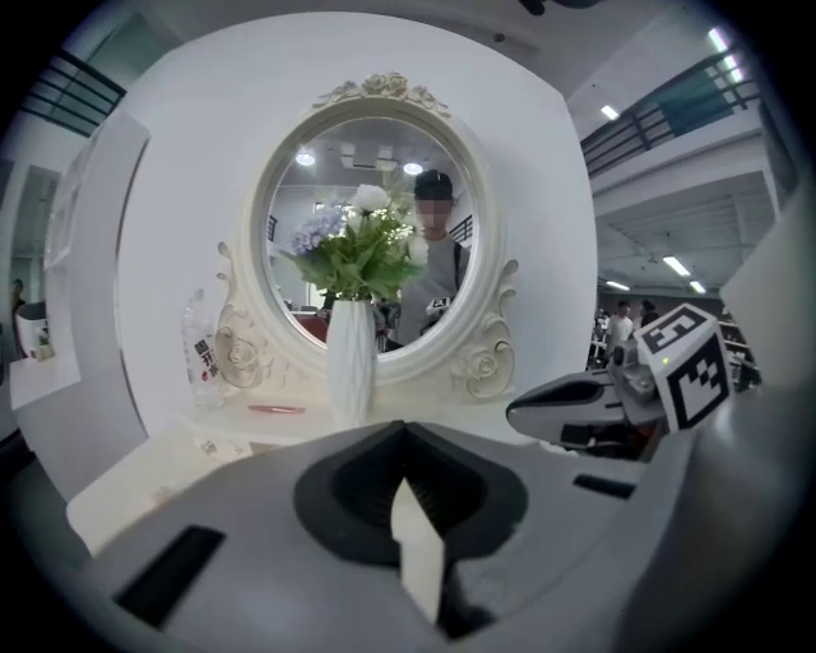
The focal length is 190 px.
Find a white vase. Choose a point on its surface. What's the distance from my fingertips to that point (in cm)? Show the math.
Where the fingertips would meet: at (419, 415), depth ≈ 11.0 cm
White vase: at (352, 352), depth ≈ 26.9 cm
Forward = object depth − fingertip depth = 26.9 − 11.0 = 15.9 cm
Right of the fingertips ≈ -8.5 cm
Down from the fingertips ≈ -1.6 cm
Straight-line distance = √(forward² + right² + down²) = √(15.9² + (-8.5)² + (-1.6)²) = 18.1 cm
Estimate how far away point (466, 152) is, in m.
0.317
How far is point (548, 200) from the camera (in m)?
0.391
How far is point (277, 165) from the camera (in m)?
0.285
